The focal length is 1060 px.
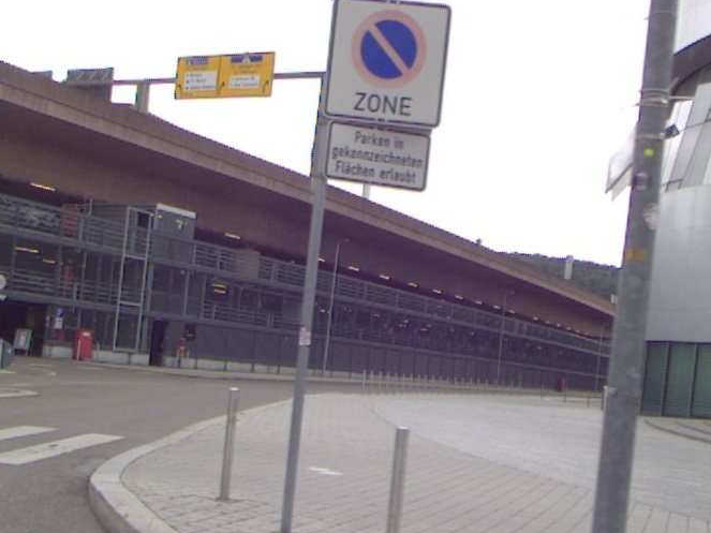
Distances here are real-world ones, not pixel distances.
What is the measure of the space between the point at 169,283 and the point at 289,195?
12739 mm

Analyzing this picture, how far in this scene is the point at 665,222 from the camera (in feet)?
16.3

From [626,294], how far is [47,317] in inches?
1756

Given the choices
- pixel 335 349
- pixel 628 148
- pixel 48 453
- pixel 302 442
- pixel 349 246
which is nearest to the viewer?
pixel 628 148

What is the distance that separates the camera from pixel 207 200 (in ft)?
210

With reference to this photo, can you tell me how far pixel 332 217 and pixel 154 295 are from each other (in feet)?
66.8

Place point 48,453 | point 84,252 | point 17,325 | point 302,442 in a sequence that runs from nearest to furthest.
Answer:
point 48,453 < point 302,442 < point 84,252 < point 17,325

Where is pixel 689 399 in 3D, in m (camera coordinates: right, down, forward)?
(16.76, 6.43, 52.45)

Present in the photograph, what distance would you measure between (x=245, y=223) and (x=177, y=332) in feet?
47.8

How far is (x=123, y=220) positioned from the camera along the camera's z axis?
53949 mm

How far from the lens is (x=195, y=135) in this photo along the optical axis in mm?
56477

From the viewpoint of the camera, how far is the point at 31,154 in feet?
172

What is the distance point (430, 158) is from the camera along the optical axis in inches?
299

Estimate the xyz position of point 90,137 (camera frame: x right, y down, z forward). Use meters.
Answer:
(-12.73, -5.90, 52.08)

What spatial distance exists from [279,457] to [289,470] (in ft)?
4.91

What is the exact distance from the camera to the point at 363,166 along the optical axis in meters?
7.51

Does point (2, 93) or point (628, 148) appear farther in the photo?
point (2, 93)

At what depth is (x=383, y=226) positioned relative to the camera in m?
74.5

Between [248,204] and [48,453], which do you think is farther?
[248,204]

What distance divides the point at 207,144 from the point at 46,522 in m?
50.3

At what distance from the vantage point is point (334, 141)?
7.49 metres

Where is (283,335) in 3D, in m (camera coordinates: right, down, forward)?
(-4.18, 3.91, 62.12)
